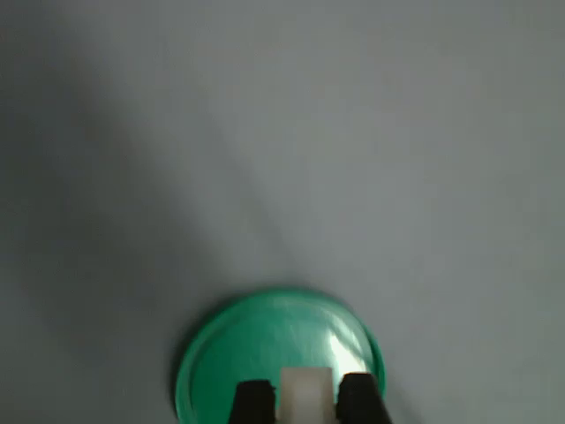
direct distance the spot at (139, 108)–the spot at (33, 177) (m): 0.046
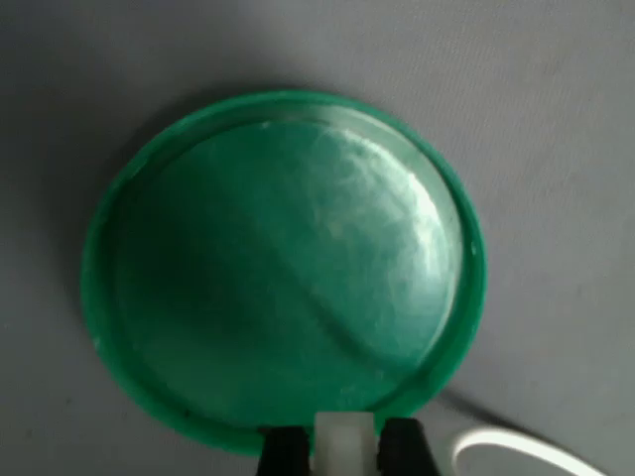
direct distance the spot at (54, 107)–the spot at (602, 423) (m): 0.155
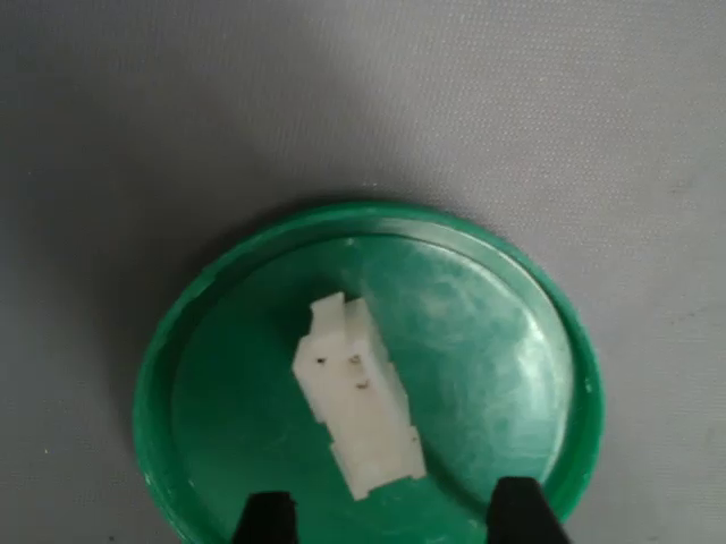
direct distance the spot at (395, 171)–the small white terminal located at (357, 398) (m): 0.041
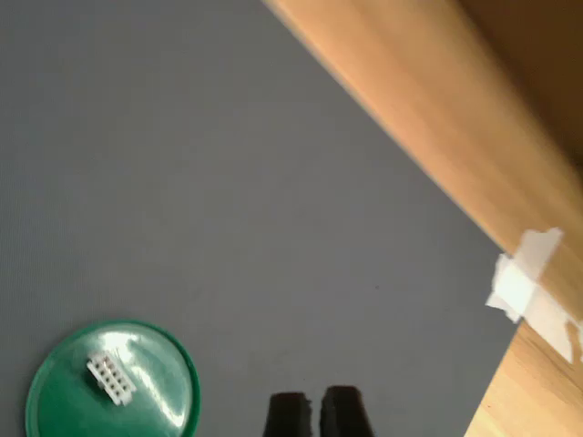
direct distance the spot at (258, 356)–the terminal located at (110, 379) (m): 0.085
